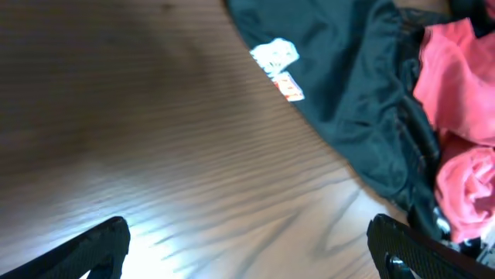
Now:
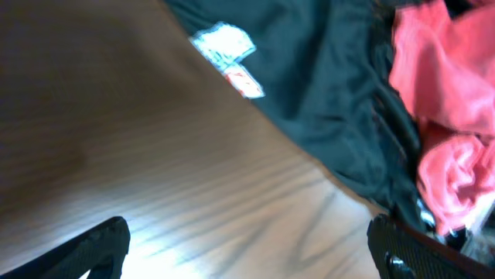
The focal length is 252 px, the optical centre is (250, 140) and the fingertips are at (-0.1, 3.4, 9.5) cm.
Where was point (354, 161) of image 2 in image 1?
[378, 164]
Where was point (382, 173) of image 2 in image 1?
[403, 177]
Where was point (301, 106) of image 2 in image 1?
[336, 110]
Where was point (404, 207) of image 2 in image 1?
[421, 212]
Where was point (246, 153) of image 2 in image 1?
[278, 149]
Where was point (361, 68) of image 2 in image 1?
[389, 80]
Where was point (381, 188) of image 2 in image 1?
[402, 191]
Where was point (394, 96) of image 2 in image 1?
[417, 107]
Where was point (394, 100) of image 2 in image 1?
[417, 111]
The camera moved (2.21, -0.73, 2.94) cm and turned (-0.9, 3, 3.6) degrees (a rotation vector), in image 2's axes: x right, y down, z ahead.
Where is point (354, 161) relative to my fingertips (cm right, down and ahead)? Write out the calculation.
Same point in image 1: (378, 164)
Lens distortion: small
With the camera's turn undone = (378, 164) rotated by (0.9, -3, -3.6) degrees = (363, 152)
Parallax in x = 363 − 354 = 9 px, too small to triangulate
Depth ≈ 24.0 cm
Right of the camera = (x − centre x) × depth ÷ focal length = (354 − 250) × 24.0 ÷ 252 = 9.9 cm
Down from the camera = (y − centre y) × depth ÷ focal length = (161 − 140) × 24.0 ÷ 252 = 2.0 cm
Offset = (right, down, depth) − fingertips = (9.9, 2.0, 24.0) − (-0.1, 3.4, 9.5) = (10.0, -1.4, 14.5) cm
Between the fingers? no
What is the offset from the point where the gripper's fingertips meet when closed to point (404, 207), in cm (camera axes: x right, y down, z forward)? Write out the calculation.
Same point in image 1: (421, 212)
Lens distortion: small
With the camera's turn undone = (421, 212) rotated by (0.9, -3, -3.6) degrees = (406, 195)
Parallax in y = 195 − 207 = -12 px
Pixels from centre = 195 − 140 = 55 px
Depth = (focal length × move down − pixels from centre × move ahead) ÷ parallax = (252 × (-0.73) − 55 × 2.94) ÷ (-12) = (-183.96 − 161.7) ÷ (-12) = -345.66 ÷ (-12) = 28.8 cm
Right of the camera ≈ 17.8 cm
Down from the camera ≈ 7.7 cm
Offset = (right, down, depth) − fingertips = (17.8, 7.7, 28.8) − (-0.1, 3.4, 9.5) = (17.9, 4.3, 19.3) cm
Between the fingers? no
